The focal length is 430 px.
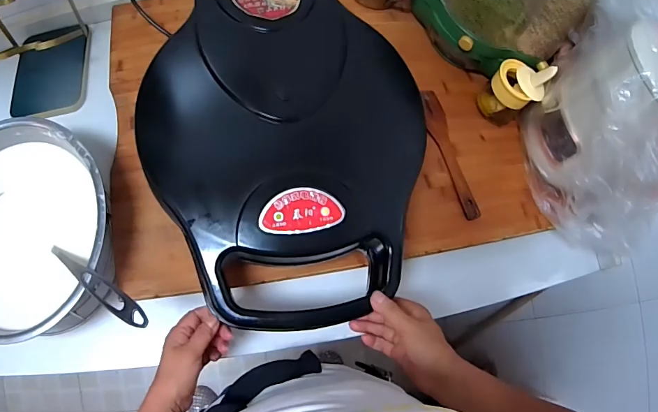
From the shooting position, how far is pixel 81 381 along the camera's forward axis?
3.652ft

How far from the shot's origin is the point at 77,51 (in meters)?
0.599

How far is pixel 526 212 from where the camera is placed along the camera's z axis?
62.6cm

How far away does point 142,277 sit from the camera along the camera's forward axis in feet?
1.628

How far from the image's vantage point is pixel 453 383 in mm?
359

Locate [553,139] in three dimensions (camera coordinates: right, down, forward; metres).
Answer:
(0.321, -0.096, 0.544)

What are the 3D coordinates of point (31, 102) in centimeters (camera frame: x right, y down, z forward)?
(-47.8, -17.9, 56.6)

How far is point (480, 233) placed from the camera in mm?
601

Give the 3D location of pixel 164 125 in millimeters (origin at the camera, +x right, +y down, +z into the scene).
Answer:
(-178, -90, 441)

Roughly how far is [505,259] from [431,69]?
1.047ft

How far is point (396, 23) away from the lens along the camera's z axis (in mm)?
690

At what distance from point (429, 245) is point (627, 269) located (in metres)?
0.399

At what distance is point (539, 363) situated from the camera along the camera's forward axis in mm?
881

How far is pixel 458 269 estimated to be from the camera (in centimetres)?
59.1

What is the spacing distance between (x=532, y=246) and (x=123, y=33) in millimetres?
739

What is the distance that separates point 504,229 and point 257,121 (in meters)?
0.398
